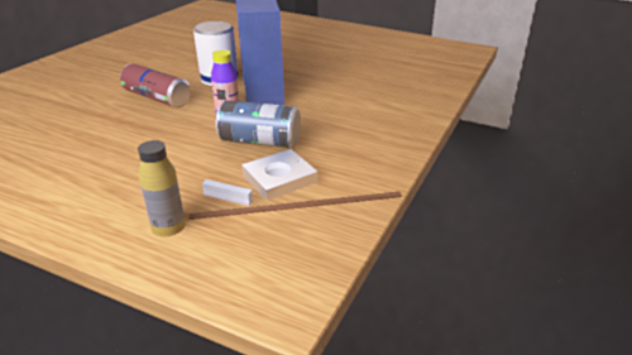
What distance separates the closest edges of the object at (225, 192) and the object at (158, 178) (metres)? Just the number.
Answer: 0.054
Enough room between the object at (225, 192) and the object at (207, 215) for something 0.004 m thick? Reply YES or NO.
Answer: YES.
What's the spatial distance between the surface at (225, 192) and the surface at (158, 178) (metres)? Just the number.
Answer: 0.118
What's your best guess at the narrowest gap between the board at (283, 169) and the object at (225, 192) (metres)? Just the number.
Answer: 0.016
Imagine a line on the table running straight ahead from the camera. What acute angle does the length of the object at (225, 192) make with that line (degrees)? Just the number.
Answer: 67
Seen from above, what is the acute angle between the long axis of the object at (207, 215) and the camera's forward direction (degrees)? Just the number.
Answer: 81
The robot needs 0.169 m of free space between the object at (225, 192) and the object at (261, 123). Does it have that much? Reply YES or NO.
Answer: NO.
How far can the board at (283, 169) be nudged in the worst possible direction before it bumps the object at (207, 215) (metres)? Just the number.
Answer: 0.013
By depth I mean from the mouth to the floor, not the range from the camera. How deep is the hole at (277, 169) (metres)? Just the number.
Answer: 0.009
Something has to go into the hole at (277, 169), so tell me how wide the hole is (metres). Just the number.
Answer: 0.038
